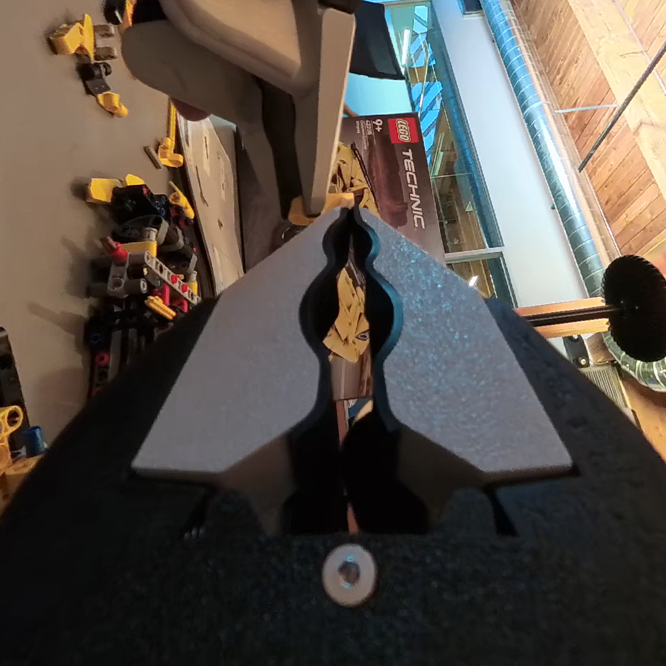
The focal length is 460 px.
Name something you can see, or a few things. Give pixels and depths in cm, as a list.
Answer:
- lego box (396,181): 59.7 cm

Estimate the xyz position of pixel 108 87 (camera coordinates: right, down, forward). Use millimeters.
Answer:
(-128, -144, 248)

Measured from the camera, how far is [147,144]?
307mm

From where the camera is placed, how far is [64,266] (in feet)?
0.69

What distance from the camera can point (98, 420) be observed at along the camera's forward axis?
7.6 centimetres

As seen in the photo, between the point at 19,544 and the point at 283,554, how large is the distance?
3.3 cm

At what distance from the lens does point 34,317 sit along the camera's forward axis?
0.19 m

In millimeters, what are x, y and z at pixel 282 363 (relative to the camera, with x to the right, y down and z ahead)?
(-9, 4, 83)

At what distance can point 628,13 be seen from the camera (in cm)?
332.2

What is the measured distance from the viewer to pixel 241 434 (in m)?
0.07

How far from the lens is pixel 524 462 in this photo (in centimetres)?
6.7

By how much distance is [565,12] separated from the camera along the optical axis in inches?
162.16
